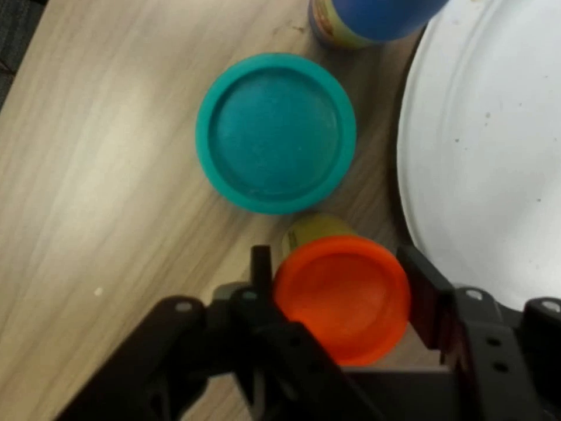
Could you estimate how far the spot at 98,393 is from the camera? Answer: Estimated at 8.4 cm.
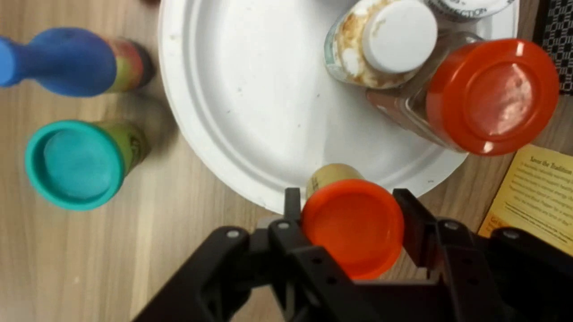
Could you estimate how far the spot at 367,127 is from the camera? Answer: Estimated at 23.2 cm.
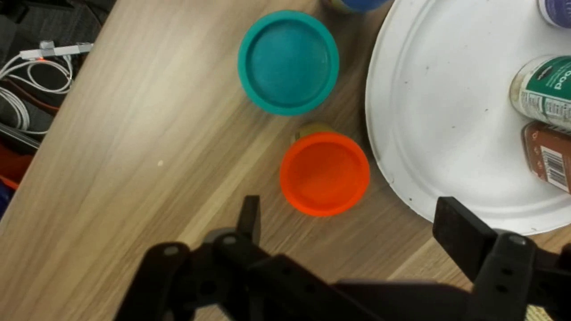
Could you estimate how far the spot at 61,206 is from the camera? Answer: Estimated at 25.3 cm.
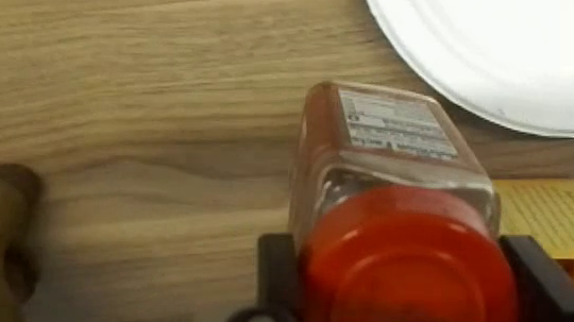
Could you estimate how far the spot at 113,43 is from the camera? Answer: Estimated at 35.6 cm.
